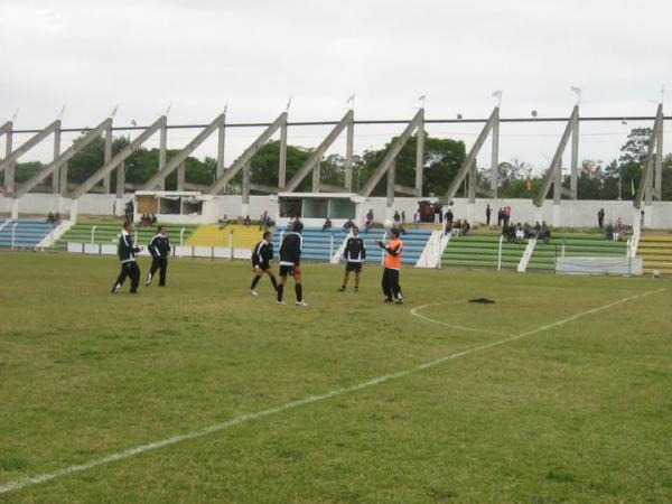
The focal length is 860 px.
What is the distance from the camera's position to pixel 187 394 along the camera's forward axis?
7879mm

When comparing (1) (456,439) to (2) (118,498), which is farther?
(1) (456,439)

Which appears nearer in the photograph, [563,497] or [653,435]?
[563,497]

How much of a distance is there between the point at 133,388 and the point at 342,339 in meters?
4.37

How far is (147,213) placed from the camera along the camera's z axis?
2527 inches

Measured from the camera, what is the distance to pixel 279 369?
9414mm

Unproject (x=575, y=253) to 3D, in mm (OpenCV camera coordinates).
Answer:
(12598, 89, 45094)

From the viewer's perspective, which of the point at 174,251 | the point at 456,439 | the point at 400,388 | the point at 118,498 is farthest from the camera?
the point at 174,251

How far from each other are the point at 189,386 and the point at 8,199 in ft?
227

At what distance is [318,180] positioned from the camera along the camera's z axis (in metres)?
60.8

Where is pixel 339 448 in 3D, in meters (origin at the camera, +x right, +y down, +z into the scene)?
(0.03, 1.41, 6.13)

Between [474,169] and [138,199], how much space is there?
84.4ft

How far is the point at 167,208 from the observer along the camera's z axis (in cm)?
6456

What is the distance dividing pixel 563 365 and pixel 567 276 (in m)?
28.6

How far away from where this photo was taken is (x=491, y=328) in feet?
45.9

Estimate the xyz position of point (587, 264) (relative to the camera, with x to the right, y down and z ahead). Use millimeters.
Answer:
(11549, 592, 39312)

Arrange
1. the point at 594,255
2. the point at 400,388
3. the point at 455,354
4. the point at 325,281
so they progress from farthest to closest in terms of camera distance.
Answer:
the point at 594,255 > the point at 325,281 > the point at 455,354 > the point at 400,388

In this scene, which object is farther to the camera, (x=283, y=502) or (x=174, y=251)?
(x=174, y=251)

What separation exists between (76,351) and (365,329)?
4.71 metres

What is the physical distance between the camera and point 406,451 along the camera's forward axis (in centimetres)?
608

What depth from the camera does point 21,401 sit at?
740cm

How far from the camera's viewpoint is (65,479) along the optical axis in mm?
5258

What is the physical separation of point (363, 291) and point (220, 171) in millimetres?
44533
